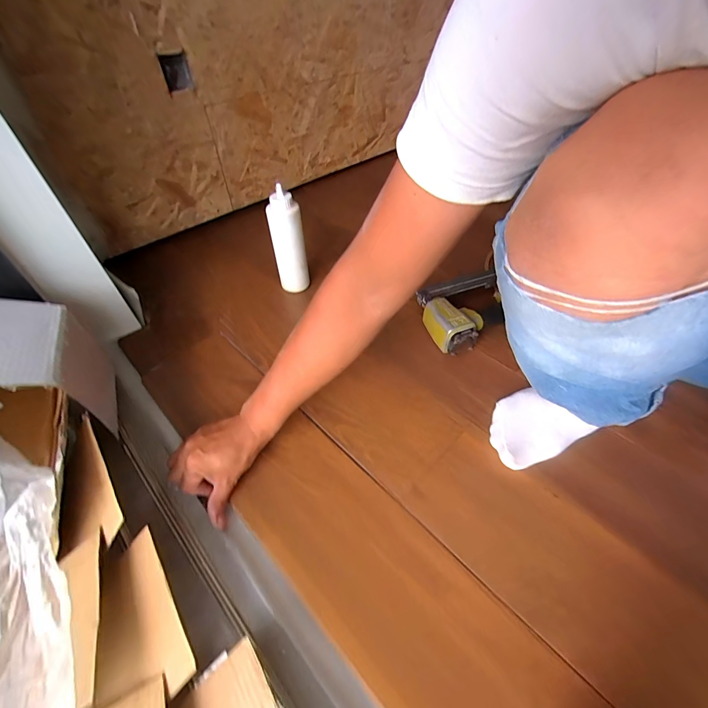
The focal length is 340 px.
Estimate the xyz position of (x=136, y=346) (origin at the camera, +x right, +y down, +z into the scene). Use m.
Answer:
(-0.409, -0.015, 0.639)

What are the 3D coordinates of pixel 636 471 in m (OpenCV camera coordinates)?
(0.402, 0.167, 0.483)

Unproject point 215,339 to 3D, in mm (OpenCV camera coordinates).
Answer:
(-265, -28, 647)

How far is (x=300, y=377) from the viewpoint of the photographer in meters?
0.421

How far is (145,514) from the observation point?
41.8cm

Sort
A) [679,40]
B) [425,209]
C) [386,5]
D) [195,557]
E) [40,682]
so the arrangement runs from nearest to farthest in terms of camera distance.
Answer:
[679,40], [425,209], [40,682], [195,557], [386,5]

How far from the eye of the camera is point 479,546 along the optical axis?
413 millimetres

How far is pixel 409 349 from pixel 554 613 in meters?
0.418

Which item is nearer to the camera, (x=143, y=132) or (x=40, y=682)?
(x=40, y=682)

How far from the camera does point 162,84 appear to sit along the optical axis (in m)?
0.684

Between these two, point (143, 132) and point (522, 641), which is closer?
point (522, 641)

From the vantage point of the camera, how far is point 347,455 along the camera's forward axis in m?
0.493

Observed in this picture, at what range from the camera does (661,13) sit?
151 mm

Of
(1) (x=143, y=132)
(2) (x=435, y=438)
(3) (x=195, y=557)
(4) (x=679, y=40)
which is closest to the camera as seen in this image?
(4) (x=679, y=40)

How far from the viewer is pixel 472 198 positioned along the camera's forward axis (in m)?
0.256

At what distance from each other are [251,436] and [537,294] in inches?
14.68

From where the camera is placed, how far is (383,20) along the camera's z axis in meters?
0.912

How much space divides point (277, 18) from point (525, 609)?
114.0cm

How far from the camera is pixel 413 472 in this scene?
1.522 feet

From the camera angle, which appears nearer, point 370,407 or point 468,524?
point 468,524

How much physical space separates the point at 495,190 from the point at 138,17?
775 mm

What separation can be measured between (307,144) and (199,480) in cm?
95.3

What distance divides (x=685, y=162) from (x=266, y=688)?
46.2cm
